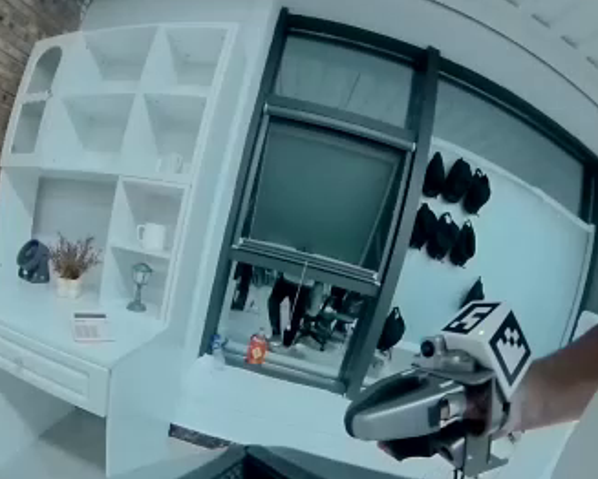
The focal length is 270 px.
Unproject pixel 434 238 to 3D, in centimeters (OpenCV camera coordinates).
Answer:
(79.0, -2.9, 163.4)

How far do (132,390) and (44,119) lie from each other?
1170mm

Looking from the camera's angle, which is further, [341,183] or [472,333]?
[341,183]

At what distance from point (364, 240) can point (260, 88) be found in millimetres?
1079

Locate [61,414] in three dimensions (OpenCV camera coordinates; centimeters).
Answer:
(-120.7, 84.6, 88.1)

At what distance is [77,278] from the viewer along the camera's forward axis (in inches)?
33.66

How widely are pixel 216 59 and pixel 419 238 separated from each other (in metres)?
1.376

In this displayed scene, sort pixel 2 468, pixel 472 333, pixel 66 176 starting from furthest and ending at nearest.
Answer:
pixel 66 176 → pixel 2 468 → pixel 472 333

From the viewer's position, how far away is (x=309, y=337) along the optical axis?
1610 millimetres

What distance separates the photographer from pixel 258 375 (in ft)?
4.744

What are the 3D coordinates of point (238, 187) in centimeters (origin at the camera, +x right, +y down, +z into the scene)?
(-31.3, -28.6, 149.0)

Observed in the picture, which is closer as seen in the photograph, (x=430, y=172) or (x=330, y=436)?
(x=330, y=436)

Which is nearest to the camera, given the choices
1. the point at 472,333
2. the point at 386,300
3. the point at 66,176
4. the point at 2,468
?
the point at 472,333

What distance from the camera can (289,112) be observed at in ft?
5.176

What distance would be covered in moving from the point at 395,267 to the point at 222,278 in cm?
95.2

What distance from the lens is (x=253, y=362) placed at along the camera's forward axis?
1487mm

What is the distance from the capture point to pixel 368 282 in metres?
1.552

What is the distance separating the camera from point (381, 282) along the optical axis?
154.7 cm

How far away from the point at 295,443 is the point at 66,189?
70.08 inches

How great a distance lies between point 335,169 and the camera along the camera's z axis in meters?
1.736

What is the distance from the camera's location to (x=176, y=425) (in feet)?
3.671

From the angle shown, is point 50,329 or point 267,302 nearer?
point 50,329

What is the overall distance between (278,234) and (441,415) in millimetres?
1510
